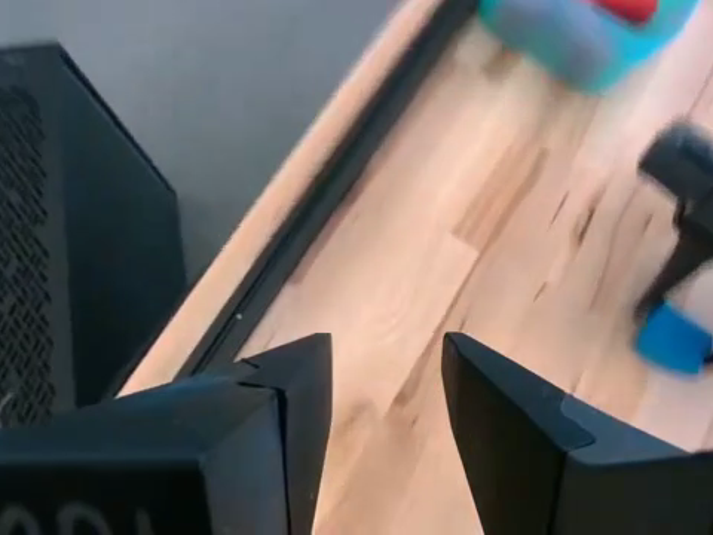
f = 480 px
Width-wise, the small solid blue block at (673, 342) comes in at 4.0cm.
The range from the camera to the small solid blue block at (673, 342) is 29.0cm.
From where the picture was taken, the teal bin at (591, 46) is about 31.1cm away.
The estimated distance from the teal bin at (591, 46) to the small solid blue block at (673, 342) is 19.5cm.
